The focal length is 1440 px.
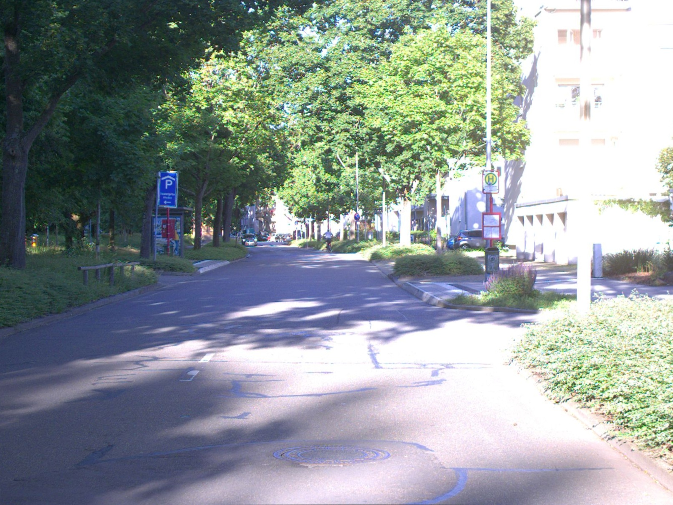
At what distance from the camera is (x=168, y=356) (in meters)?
17.7

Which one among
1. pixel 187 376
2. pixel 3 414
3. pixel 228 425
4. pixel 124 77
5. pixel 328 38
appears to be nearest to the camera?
pixel 228 425

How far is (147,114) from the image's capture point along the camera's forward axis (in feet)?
134

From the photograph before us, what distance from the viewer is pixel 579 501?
814cm

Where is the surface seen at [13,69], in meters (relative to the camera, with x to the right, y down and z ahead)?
(-6.64, -3.73, 29.65)

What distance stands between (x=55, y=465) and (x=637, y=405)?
4105 millimetres

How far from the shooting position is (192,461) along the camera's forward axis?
9.47 m

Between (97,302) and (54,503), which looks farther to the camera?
(97,302)

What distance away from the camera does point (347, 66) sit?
65972 mm

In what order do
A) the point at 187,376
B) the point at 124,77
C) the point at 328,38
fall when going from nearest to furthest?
the point at 187,376 < the point at 124,77 < the point at 328,38

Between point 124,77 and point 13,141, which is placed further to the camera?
point 124,77

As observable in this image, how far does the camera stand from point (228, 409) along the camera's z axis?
12311mm

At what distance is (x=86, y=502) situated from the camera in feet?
26.3

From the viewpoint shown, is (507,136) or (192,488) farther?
(507,136)

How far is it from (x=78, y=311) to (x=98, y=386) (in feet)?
44.5

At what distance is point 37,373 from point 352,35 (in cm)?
5498

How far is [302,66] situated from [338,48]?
6.82 ft

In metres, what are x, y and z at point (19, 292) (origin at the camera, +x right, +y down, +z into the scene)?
(-5.26, 0.66, 23.94)

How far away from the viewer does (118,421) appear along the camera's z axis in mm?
11485

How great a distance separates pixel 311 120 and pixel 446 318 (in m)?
43.4

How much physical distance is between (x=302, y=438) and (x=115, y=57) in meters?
20.9

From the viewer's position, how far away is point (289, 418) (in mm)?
11745

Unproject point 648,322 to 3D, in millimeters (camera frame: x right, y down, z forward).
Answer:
(3067, 679, 14145)
